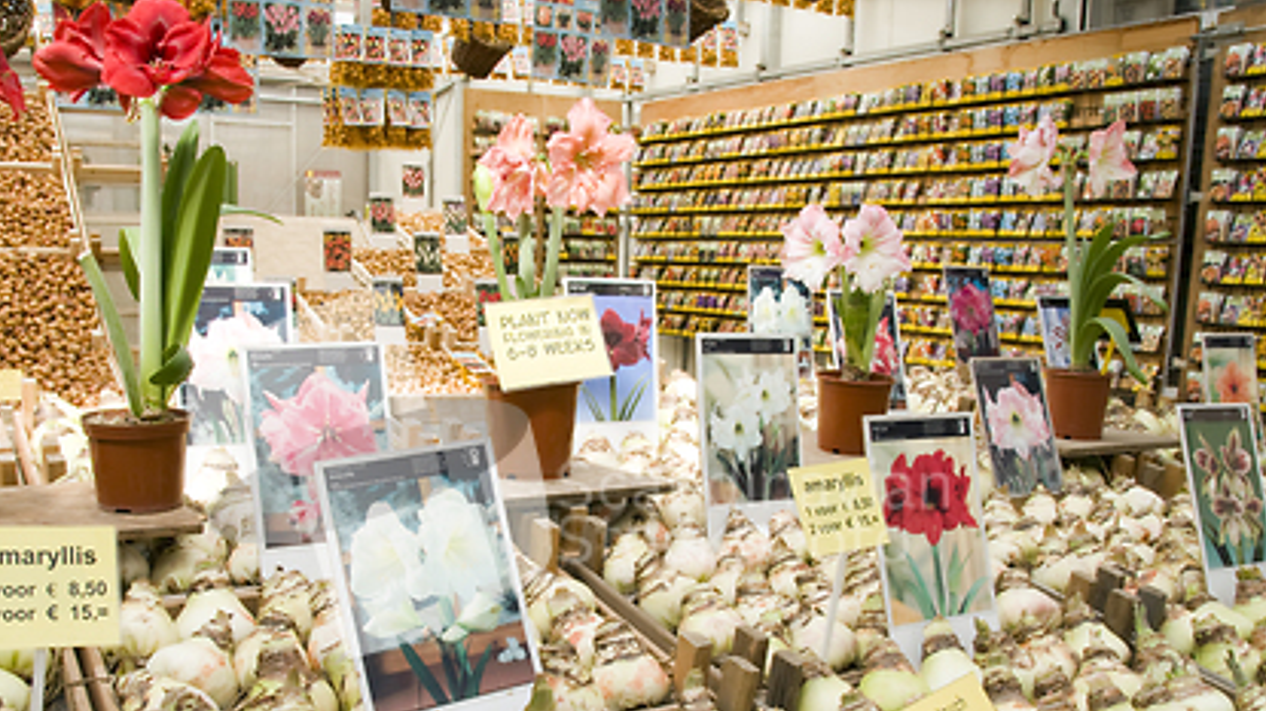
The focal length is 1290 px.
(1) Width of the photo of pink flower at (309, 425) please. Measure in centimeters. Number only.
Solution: 16.6
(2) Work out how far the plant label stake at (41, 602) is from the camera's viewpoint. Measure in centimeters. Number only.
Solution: 99.5
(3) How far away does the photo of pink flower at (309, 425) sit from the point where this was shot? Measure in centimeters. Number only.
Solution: 153.7
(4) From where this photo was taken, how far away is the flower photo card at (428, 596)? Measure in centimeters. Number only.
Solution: 117.5
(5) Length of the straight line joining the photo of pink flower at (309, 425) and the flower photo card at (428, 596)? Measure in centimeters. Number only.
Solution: 43.7
